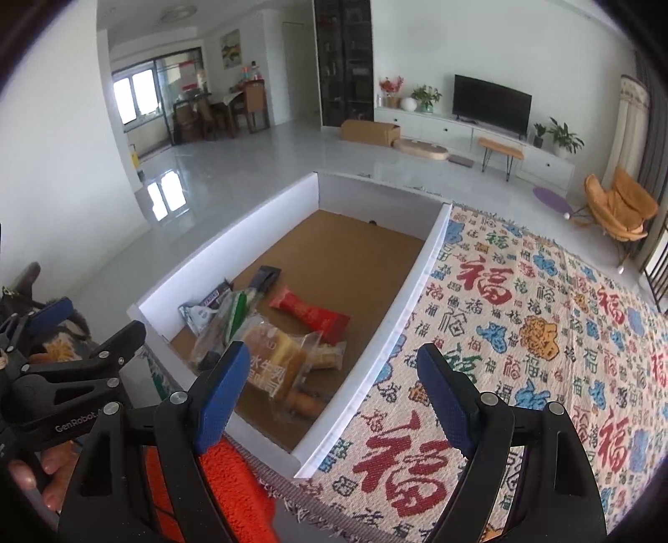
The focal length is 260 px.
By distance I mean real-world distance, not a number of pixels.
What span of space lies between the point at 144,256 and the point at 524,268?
195.5cm

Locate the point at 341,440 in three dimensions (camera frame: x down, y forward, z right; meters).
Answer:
(0.191, 0.258, 0.013)

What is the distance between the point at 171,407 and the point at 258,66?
469.8cm

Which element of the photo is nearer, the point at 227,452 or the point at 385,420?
the point at 227,452

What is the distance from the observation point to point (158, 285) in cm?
30.8

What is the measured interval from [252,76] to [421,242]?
447.4 cm

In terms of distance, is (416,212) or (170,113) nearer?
(416,212)

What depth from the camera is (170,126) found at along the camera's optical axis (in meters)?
3.583

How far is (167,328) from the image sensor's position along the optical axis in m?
0.335

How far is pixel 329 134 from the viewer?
2.991m

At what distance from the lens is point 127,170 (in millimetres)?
2059

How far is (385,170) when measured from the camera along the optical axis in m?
2.081

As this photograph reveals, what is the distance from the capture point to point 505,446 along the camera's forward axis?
0.050 meters

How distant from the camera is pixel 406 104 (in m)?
2.401

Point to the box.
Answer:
(418,288)

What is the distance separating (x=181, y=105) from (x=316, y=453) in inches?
211.76

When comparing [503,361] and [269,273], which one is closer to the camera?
[503,361]

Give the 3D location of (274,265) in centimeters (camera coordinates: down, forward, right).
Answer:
(-2.1, 46.0, -10.1)
